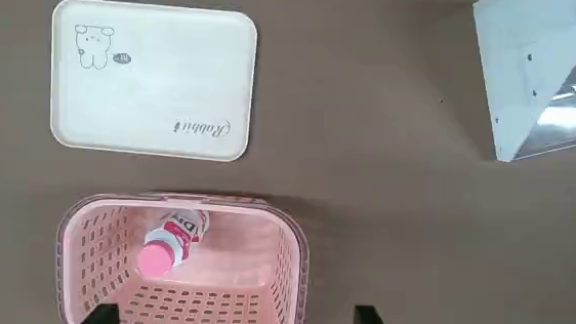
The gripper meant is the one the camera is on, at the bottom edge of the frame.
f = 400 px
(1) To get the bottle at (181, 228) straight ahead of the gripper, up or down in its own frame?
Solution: Down.
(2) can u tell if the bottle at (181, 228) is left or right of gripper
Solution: Left.
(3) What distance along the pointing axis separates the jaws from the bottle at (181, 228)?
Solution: 0.339 m.
